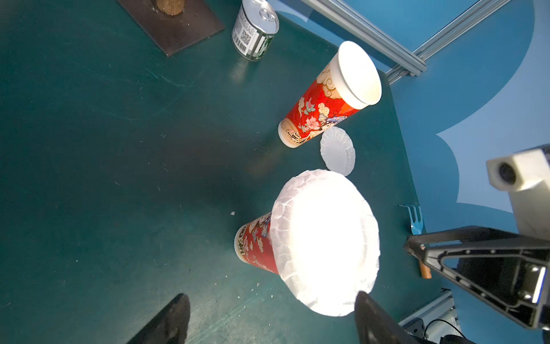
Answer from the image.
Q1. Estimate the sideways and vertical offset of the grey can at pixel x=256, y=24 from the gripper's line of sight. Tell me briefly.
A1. Roughly 1.0 inches left and 6.7 inches up.

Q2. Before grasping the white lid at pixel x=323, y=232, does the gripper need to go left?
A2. no

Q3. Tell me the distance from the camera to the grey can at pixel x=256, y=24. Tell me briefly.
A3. Estimated at 13.3 inches.

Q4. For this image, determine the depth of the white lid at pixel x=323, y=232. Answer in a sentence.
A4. It's about 6.2 inches away.

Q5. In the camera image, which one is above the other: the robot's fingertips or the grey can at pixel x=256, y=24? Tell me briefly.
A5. In the camera image, the grey can at pixel x=256, y=24 is above the robot's fingertips.

